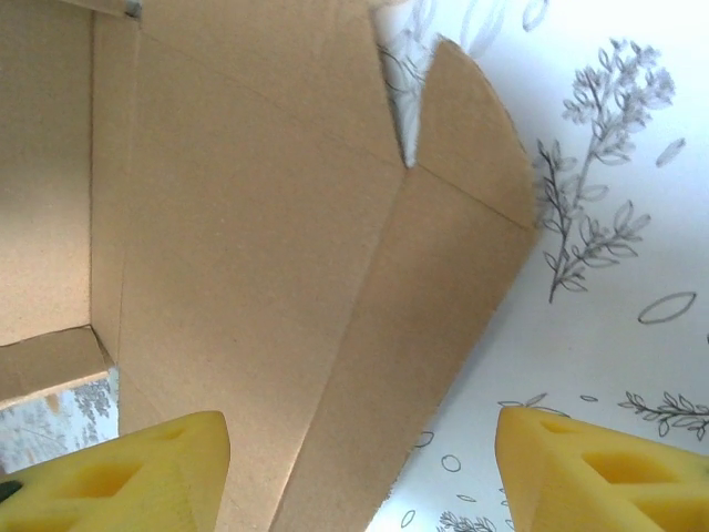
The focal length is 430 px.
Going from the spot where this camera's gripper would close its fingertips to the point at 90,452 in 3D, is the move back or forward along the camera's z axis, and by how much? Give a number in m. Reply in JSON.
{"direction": "back", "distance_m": 0.021}

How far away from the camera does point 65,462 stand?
0.069 metres

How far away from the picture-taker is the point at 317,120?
13.4 centimetres

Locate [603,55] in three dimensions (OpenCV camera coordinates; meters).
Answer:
(0.049, -0.042, 0.086)

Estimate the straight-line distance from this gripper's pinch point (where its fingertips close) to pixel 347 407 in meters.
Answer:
0.062

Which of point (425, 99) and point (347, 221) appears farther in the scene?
point (347, 221)

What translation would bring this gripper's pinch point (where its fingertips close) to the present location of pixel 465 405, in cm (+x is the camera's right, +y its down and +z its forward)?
(3.0, 0.4, 3.0)

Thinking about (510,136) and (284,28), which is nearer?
(510,136)

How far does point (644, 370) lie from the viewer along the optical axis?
94mm

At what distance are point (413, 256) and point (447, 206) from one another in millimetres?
18

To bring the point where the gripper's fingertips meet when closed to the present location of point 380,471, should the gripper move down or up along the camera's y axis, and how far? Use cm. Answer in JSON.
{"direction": "down", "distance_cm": 3.6}

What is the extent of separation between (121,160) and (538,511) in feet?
0.729

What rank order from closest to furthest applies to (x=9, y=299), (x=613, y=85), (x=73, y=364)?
(x=613, y=85) → (x=9, y=299) → (x=73, y=364)

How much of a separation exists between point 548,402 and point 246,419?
5.30 inches

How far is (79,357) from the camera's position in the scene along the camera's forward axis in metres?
0.266

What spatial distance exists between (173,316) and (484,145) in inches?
6.76

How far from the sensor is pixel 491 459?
12.2 cm

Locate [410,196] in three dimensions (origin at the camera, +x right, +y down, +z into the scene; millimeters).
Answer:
(15, -19, 120)

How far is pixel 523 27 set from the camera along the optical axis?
9.4cm

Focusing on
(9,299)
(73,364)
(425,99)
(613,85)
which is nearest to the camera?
(613,85)

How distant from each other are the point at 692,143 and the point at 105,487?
0.122 metres

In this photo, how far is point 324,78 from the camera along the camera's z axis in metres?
0.129

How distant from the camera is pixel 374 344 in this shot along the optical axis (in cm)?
13.9

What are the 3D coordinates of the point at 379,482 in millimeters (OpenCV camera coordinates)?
(8, 77, 152)

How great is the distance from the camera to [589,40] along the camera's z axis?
87 millimetres

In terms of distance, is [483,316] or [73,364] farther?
[73,364]

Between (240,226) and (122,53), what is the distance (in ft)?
0.335
